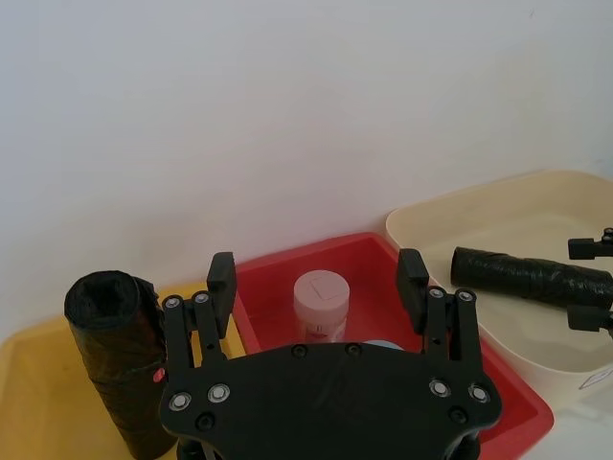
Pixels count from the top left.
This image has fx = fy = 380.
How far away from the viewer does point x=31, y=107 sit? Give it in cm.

23.7 cm.

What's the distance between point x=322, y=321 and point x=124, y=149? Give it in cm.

20.7 cm.

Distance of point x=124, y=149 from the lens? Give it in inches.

10.9 in.

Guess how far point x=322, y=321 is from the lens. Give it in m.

0.324 m.

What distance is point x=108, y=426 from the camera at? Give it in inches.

12.4 in.

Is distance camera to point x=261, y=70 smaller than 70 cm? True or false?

True.

